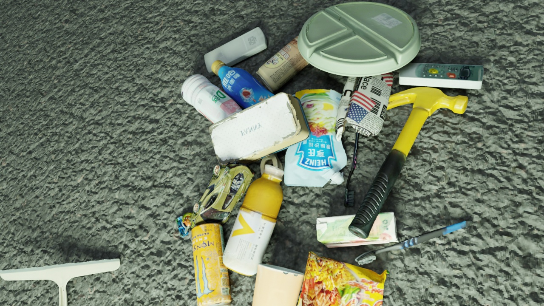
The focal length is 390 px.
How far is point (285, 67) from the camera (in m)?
0.77
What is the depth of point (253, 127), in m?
0.67
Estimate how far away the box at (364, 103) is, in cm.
68.7
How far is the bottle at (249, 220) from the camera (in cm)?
67.9
